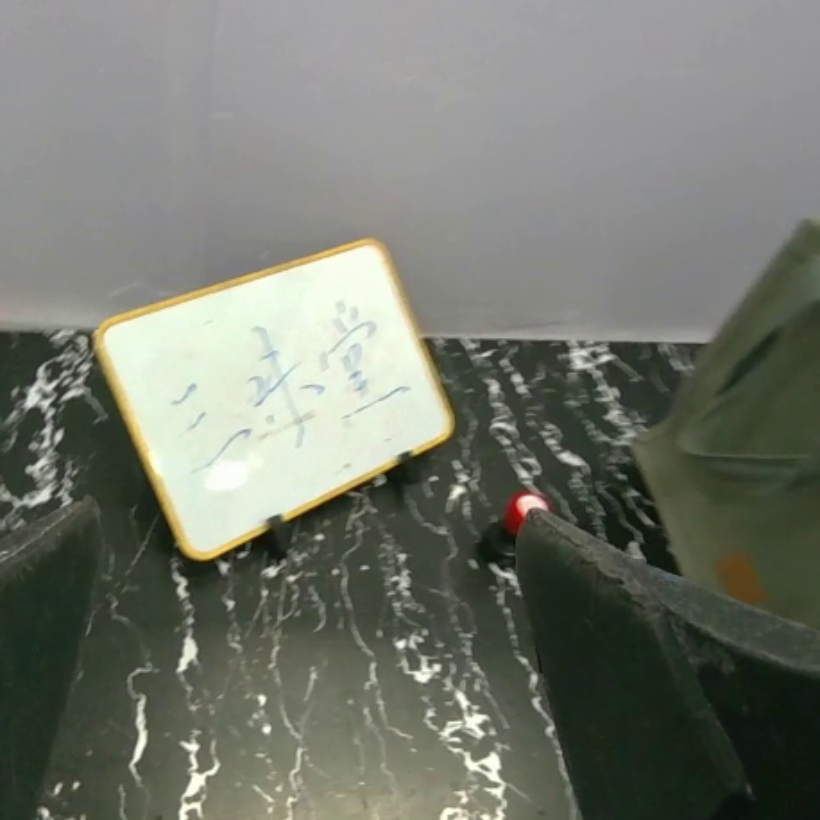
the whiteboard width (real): 0.206 m
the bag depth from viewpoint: 0.530 m
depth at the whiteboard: 0.619 m
